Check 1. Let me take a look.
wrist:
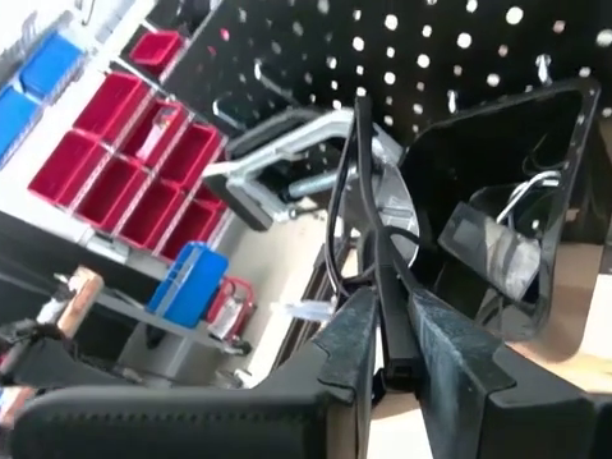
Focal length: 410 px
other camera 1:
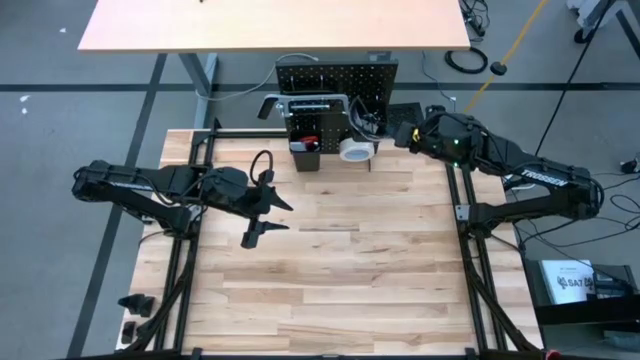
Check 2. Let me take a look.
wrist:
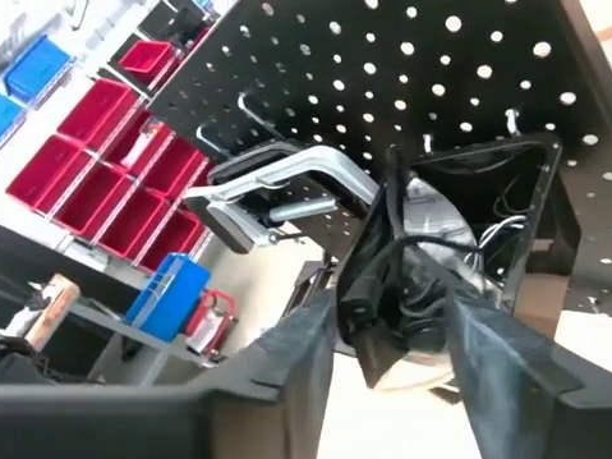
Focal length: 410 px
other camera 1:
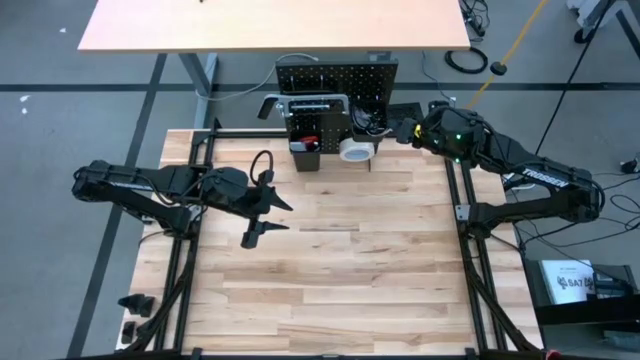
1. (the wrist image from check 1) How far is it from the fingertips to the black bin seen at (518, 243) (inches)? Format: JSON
{"result_in": 4.1}
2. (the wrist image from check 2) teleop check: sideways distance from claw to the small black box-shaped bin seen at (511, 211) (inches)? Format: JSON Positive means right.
{"right_in": 2.9}
